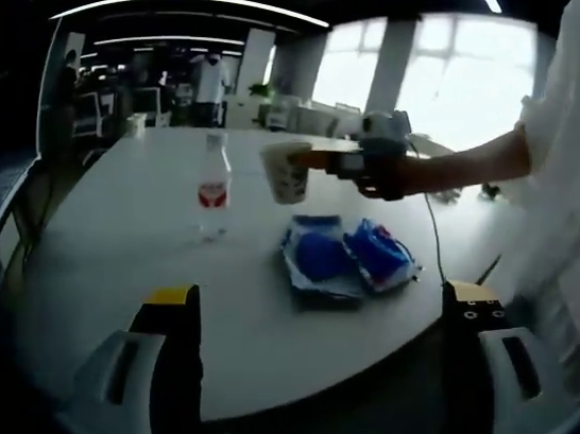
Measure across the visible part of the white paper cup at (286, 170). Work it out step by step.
Real span: about 8.8 cm
Endpoints: (286, 142), (286, 204)
Span in the image = 204 - 142 = 62 px
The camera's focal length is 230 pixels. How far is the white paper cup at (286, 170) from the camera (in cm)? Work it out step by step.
Depth = focal length * real span / span in the image = 230 * 8.8 / 62 = 32.6 cm
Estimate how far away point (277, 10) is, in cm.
323.8
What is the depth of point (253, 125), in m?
3.24
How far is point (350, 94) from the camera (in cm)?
359.4
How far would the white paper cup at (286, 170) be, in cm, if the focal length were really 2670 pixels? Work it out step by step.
Depth = focal length * real span / span in the image = 2670 * 8.8 / 62 = 379.0 cm
